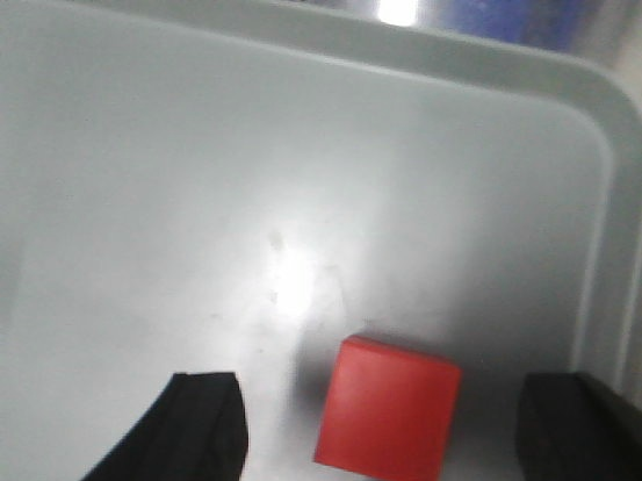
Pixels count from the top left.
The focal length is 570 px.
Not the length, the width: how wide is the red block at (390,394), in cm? 3.6 centimeters, roughly.
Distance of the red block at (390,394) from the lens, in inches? Roughly 6.5 inches from the viewpoint.
